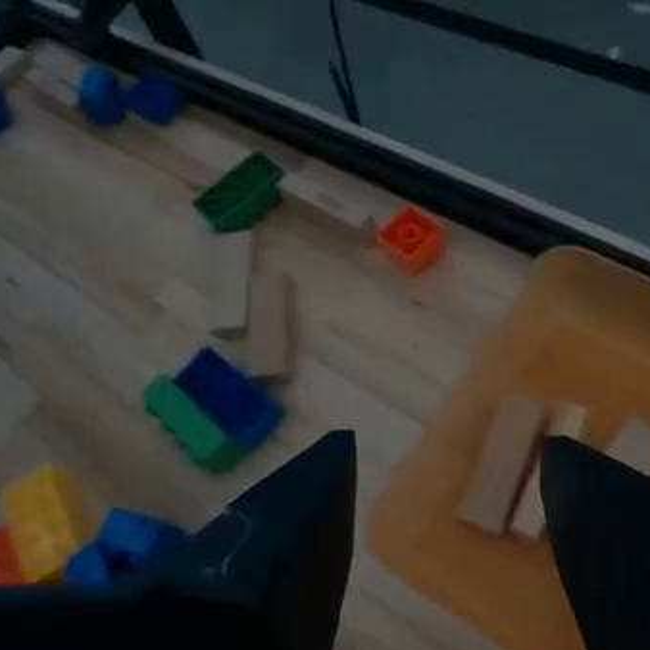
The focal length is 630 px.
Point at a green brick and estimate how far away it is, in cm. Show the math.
Location: (187, 424)
Opposite edges: (148, 386), (229, 466)
Span in the image = √((229 − 148)² + (466 − 386)²) = 114 px
True span ≈ 6.9 cm
Depth = focal length × true span / span in the image = 630 × 6.9 / 114 = 38.1 cm
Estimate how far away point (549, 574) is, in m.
0.32
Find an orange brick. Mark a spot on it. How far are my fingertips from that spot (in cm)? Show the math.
Where the fingertips would meet: at (456, 455), depth ≈ 10.9 cm
Orange brick: at (414, 233), depth ≈ 40.1 cm
Ahead = object depth − fingertip depth = 40.1 − 10.9 = 29.2 cm
Right of the fingertips ≈ 0.1 cm
Down from the fingertips ≈ -9.3 cm
Total distance = √(ahead² + right² + down²) = √(29.2² + 0.1² + (-9.3)²) = 30.6 cm
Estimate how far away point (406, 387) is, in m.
0.38
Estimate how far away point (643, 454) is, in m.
0.32
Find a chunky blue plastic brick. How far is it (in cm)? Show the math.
Location: (243, 410)
Opposite edges: (187, 363), (270, 432)
Span in the image = √((270 − 187)² + (432 − 363)²) = 108 px
True span ≈ 6.8 cm
Depth = focal length × true span / span in the image = 630 × 6.8 / 108 = 39.7 cm
